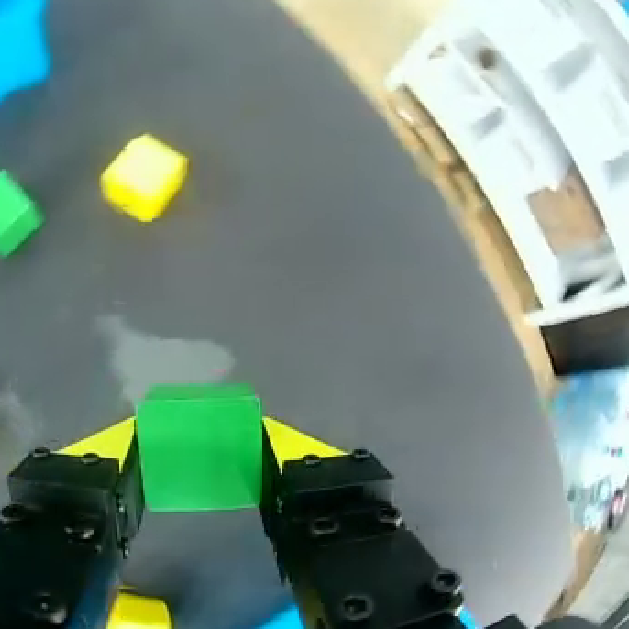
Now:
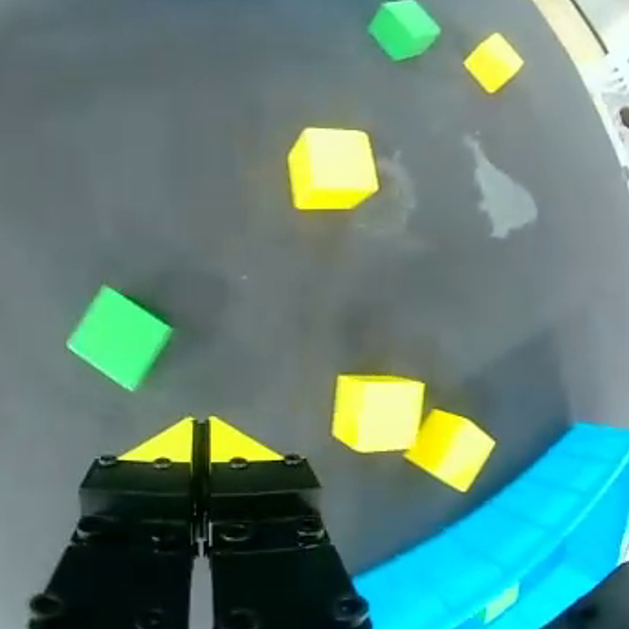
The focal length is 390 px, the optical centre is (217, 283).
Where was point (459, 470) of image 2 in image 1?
out of view
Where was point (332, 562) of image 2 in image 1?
on the gripper
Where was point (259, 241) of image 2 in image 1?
out of view
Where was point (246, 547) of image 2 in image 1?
on the gripper
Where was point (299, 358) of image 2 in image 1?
out of view
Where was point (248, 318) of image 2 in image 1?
out of view
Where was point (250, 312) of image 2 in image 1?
out of view
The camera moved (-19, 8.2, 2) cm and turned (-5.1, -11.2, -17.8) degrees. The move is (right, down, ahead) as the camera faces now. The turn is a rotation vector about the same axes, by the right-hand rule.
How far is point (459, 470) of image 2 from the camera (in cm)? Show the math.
Same point in image 1: out of view, so can't triangulate
Estimated depth ≈ 14.1 cm
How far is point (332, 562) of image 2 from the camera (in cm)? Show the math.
Same point in image 1: it moves with the camera, so can't triangulate
Estimated depth ≈ 5.7 cm
